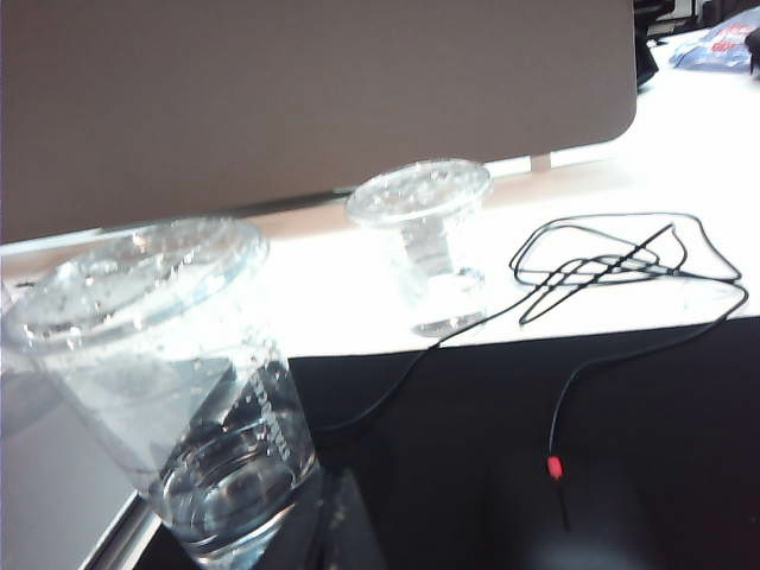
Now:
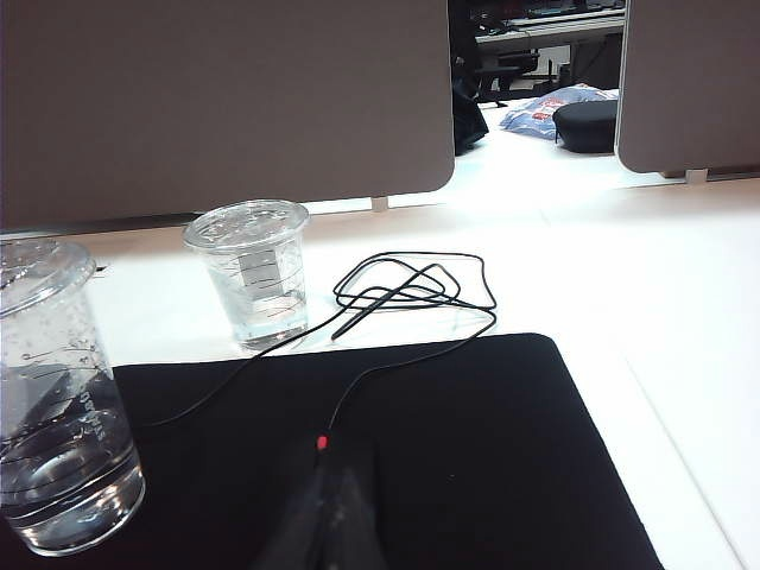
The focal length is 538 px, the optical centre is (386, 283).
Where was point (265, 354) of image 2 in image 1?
[442, 344]
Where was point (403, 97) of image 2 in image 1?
[572, 30]
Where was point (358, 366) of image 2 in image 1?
[564, 358]
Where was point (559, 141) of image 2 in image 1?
[755, 72]
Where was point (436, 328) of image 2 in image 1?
[659, 307]
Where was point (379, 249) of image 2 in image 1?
[550, 216]
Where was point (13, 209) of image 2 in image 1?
[165, 202]
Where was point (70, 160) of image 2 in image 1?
[214, 148]
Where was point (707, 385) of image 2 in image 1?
out of view
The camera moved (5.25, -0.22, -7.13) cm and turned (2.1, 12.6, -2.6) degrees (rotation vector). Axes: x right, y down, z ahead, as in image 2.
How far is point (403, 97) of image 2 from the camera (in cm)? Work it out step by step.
Match in image 1: (572, 30)
Lens distortion: small
Without the rotation = (572, 30) rotated by (-2.1, -12.6, 2.6) degrees = (455, 71)
Shift in x = 455 - 403 = 52 px
Pixels from centre = 455 - 386 = 69 px
Depth = (focal length * move right - pixels from centre * move ahead) / shift = (538 * 5.25 - 69 * (-7.13)) / 52 = (2824.5 - (-491.97)) / 52 = 3316.47 / 52 = 63.8 cm
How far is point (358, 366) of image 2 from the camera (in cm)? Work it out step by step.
Match in image 1: (564, 358)
Lens distortion: small
Without the rotation = (564, 358) rotated by (-2.1, -12.6, 2.6) degrees = (437, 379)
Shift in x = 437 - 358 = 79 px
Pixels from centre = 437 - 386 = 51 px
Depth = (focal length * move right - pixels from centre * move ahead) / shift = (538 * 5.25 - 51 * (-7.13)) / 79 = (2824.5 - (-363.63)) / 79 = 3188.13 / 79 = 40.4 cm
